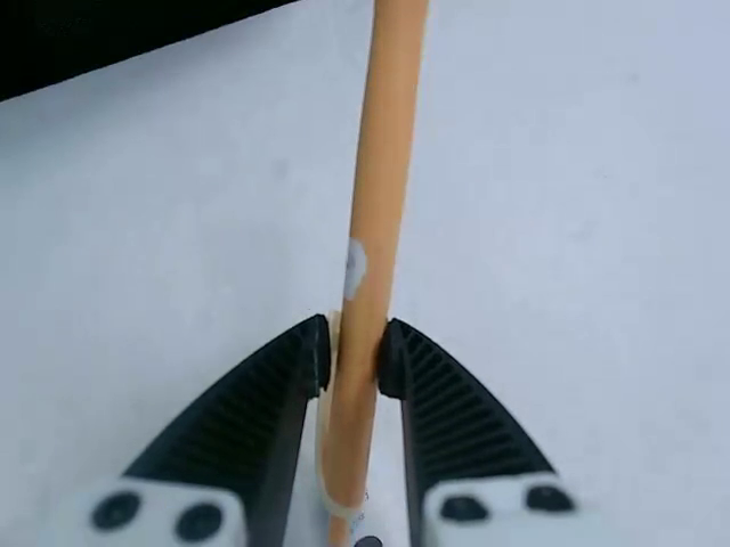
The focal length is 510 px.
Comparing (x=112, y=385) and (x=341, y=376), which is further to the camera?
(x=112, y=385)

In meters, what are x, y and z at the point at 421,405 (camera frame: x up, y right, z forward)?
(-0.028, 0.009, 0.108)

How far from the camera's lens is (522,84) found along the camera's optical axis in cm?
32.8

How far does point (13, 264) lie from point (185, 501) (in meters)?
0.274

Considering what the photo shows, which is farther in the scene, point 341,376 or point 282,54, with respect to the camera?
point 282,54

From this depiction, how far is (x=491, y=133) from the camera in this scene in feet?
1.018

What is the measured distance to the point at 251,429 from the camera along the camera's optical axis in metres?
0.099

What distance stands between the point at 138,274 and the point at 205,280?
3.9cm

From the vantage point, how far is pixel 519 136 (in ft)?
1.013

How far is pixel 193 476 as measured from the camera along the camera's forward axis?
84 mm

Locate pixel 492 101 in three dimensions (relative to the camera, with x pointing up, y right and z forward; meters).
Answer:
(0.107, 0.072, 0.322)

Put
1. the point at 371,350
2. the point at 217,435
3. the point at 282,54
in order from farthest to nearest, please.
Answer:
1. the point at 282,54
2. the point at 371,350
3. the point at 217,435

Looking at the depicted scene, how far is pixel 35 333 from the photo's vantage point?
25.9 centimetres

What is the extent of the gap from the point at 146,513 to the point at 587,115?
0.327m

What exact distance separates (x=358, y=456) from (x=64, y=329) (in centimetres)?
18.5

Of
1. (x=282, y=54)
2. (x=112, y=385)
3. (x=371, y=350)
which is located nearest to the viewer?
(x=371, y=350)

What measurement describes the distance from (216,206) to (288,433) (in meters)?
0.206

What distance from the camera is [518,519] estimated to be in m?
0.075

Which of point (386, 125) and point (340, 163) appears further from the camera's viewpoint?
point (340, 163)

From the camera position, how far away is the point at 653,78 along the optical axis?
0.343 meters

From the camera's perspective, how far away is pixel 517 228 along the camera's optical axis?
283 mm

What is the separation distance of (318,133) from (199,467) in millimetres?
248

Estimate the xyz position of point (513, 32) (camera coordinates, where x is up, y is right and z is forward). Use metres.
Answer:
(0.164, 0.093, 0.350)
